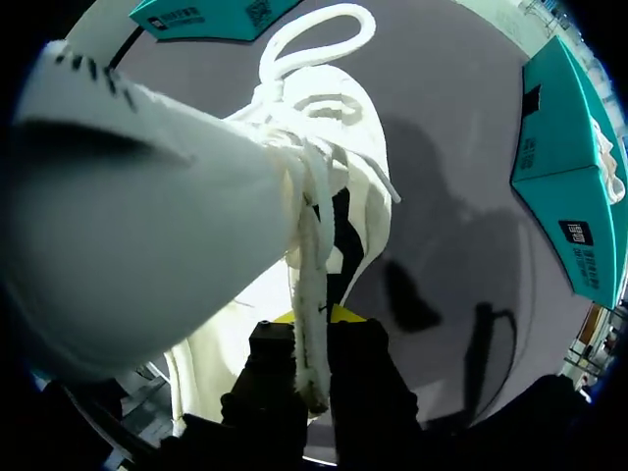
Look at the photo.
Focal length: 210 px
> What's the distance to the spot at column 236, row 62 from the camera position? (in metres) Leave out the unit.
0.210
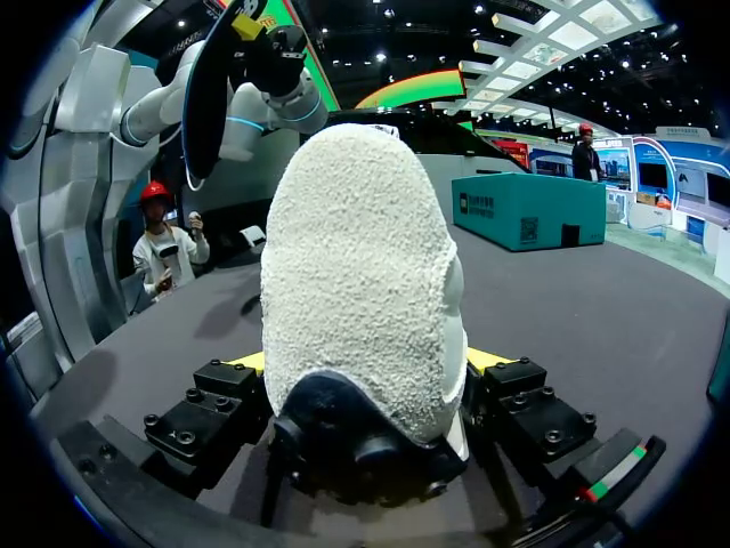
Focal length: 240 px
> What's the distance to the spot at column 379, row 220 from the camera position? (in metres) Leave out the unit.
0.065
